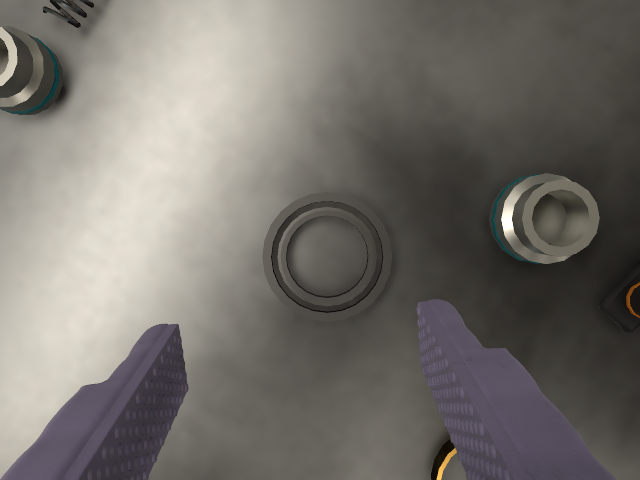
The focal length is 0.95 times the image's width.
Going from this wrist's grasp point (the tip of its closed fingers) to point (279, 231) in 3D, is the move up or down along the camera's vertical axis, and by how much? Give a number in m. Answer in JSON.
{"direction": "up", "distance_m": 0.040}

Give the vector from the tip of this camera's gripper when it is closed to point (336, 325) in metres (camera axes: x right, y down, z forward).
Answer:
(0.014, 0.005, 0.086)

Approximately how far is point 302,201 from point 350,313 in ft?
0.18

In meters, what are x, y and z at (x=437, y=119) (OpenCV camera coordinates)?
(0.055, -0.057, 0.289)

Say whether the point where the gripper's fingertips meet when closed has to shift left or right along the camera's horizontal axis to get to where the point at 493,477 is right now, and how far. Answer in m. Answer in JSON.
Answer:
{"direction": "right", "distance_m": 0.039}

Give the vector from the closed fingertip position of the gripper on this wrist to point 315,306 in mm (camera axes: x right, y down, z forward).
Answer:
(4, -4, 83)

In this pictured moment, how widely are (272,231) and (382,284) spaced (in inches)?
2.22

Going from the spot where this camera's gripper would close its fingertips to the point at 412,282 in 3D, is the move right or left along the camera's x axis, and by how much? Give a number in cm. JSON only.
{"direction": "right", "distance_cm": 5.0}

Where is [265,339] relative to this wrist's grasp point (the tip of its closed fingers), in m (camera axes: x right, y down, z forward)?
(-0.020, 0.012, 0.087)

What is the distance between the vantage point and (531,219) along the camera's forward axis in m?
0.25

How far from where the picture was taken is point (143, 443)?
0.15 meters

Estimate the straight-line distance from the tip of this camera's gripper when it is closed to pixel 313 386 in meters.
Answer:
0.09

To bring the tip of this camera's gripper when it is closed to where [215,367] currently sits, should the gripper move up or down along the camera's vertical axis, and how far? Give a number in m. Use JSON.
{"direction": "down", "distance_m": 0.025}

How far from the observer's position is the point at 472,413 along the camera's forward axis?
13.2 cm

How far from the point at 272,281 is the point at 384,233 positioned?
0.185ft

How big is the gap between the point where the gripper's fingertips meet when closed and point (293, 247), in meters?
0.09

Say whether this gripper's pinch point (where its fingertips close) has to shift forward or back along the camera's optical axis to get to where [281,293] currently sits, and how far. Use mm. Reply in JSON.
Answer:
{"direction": "forward", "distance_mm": 78}

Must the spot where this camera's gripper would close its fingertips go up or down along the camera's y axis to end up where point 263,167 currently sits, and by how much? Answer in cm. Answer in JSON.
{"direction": "up", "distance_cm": 7.0}

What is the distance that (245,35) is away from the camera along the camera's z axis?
0.947 feet

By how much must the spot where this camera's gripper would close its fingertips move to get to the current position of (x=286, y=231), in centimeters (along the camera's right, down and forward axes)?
(-0.9, -3.9, 7.9)
